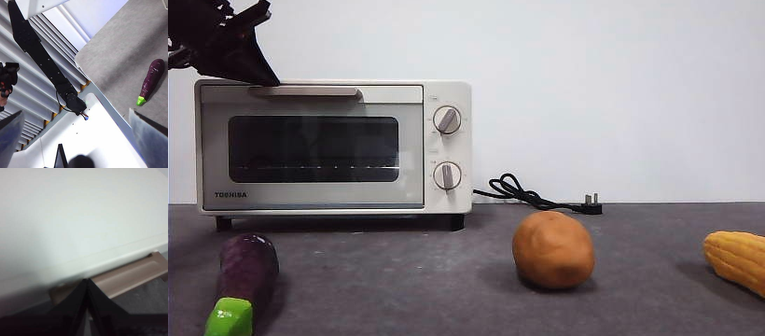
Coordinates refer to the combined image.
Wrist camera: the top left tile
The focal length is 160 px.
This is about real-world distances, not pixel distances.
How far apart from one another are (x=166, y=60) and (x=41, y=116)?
1625 millimetres

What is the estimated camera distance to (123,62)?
65.9 cm

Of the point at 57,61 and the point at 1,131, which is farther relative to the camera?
the point at 57,61

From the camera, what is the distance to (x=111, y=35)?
822 mm

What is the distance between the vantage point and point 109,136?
8.9 centimetres

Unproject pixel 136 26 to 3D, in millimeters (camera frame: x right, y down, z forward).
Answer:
(239, -262, 732)

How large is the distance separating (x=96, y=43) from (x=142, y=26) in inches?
9.90

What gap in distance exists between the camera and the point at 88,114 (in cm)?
61.9

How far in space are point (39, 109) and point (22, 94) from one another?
284mm

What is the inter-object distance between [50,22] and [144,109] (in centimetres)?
123.5

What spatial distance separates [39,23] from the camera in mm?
1386

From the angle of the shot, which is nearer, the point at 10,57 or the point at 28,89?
the point at 10,57

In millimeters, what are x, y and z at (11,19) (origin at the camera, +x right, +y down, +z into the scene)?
(-183, -163, 393)

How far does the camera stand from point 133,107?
51.9cm

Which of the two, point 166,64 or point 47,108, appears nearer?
point 166,64

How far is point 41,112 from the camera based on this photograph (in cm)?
185.9

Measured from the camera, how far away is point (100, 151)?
7.6 centimetres
